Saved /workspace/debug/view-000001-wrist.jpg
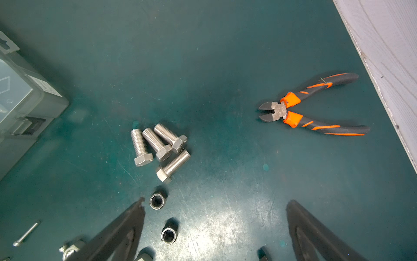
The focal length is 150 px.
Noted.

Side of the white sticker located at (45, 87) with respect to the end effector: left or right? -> Left.
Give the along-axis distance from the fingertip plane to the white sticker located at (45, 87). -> 5.9 inches.
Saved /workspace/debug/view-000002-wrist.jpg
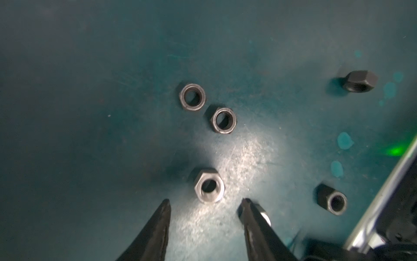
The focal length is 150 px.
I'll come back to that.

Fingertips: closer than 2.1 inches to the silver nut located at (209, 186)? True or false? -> True.
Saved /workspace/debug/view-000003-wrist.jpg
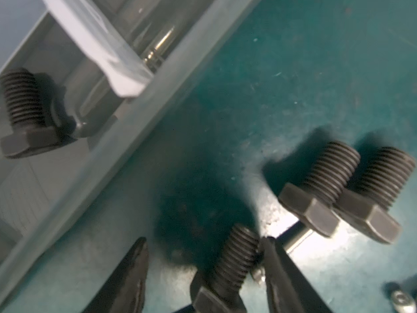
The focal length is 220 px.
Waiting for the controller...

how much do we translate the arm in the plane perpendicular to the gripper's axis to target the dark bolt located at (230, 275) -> 0.5 inches to the right and 0.3 inches down.
